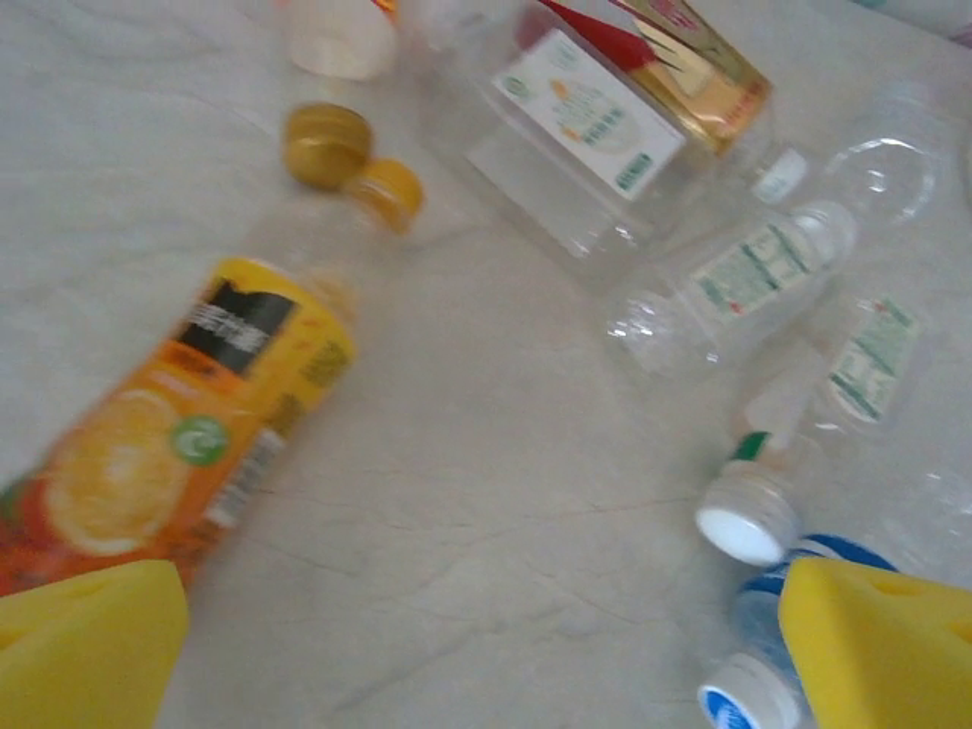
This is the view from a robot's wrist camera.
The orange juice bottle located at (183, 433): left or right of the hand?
Left.
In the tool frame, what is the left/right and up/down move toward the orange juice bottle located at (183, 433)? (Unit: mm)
Left by 90 millimetres and down by 25 millimetres.
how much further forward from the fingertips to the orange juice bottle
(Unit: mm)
85 millimetres.
